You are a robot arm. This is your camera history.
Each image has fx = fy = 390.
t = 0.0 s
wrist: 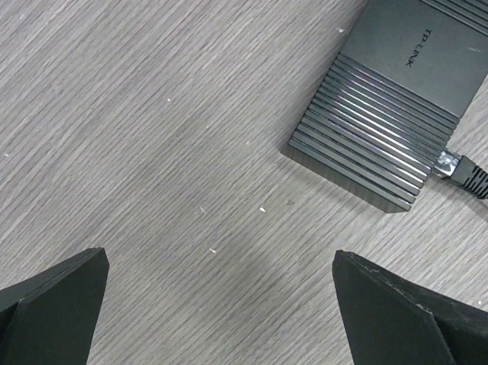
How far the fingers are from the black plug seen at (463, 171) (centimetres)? 12.9
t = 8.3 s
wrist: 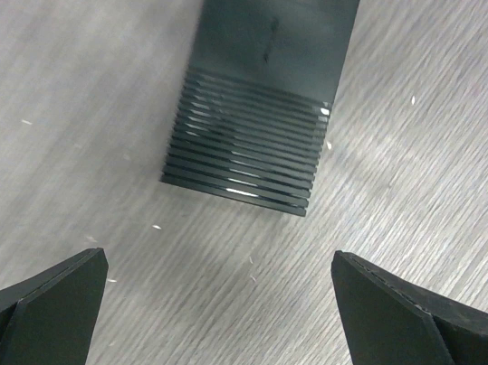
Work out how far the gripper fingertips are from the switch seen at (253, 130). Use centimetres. 5.8
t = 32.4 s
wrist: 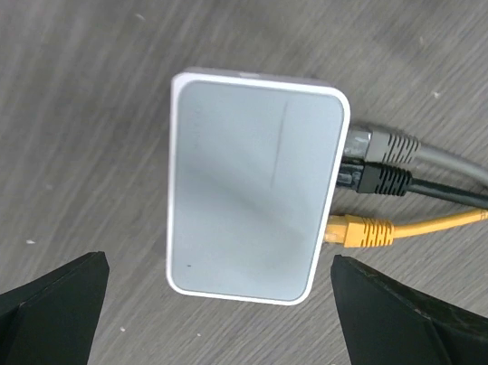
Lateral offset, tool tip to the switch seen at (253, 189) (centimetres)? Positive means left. -1.5
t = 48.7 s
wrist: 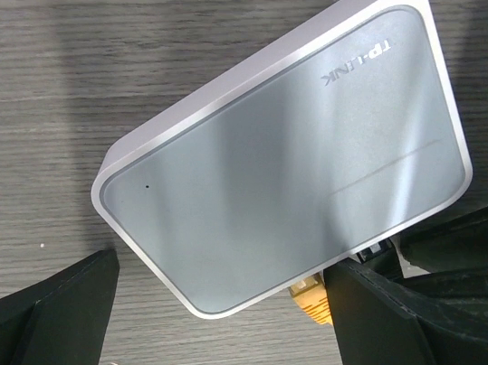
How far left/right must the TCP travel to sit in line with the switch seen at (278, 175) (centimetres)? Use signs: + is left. -1.8
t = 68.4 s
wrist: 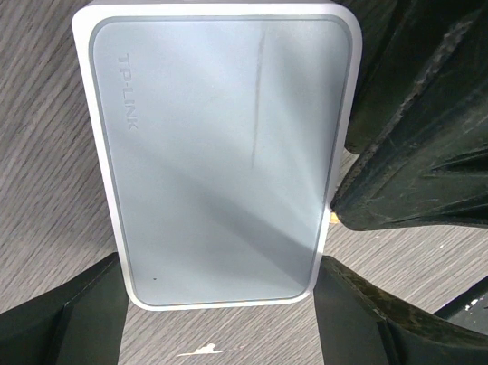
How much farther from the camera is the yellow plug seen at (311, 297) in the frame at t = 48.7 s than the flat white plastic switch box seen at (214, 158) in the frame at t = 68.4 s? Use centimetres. 4.0
